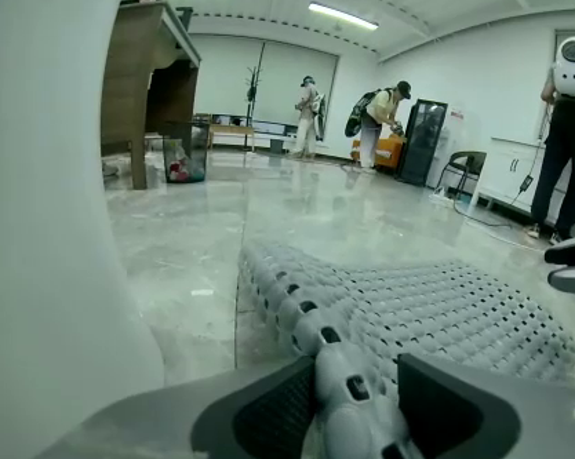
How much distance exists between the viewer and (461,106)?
1.88 m

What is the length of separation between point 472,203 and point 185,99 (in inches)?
95.93

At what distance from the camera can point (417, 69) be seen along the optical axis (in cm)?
247.1

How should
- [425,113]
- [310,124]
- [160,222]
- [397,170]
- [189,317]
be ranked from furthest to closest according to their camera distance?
[310,124]
[397,170]
[425,113]
[160,222]
[189,317]

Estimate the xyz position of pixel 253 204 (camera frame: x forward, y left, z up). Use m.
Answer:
(0.716, 0.115, 0.082)

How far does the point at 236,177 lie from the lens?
1.18 m

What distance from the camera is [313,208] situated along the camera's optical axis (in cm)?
72.8

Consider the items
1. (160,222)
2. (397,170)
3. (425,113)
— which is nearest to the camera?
(160,222)

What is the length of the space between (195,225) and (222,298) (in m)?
0.29

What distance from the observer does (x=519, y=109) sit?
117.2cm

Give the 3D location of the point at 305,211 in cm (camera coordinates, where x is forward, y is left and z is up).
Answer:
(69.0, -5.7, 5.9)

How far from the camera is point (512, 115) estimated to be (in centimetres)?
125.8

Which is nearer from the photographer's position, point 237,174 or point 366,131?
point 237,174

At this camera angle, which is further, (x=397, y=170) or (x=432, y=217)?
(x=397, y=170)

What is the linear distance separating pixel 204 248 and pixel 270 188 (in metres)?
0.61

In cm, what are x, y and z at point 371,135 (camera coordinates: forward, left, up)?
(233.2, -97.7, 119.0)

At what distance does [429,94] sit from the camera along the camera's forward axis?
237.0 cm

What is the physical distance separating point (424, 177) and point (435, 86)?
1699mm

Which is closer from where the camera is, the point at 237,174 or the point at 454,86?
the point at 237,174

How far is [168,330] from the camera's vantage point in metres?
0.24

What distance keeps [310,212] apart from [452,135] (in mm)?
2682

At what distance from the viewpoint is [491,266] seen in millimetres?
383

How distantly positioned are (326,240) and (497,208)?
2178 mm
